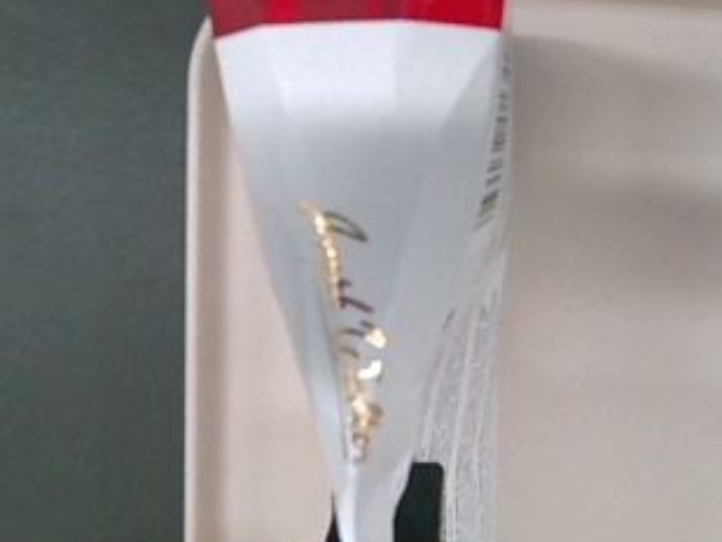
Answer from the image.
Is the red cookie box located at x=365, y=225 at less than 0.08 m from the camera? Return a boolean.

false

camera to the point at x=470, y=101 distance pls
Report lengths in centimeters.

~12.2 cm

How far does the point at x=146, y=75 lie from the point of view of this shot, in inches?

~10.6 in

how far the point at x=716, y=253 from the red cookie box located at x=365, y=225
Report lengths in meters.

~0.189 m

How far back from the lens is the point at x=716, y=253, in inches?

~10.8 in

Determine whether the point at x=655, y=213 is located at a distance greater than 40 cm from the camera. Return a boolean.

false

